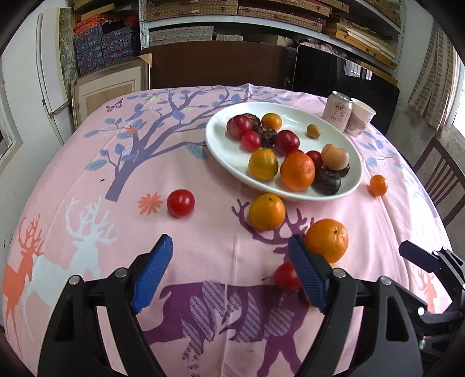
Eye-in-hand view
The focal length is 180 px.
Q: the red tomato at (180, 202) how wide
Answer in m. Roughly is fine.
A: 0.03 metres
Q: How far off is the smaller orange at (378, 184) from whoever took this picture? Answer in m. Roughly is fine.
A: 0.22 metres
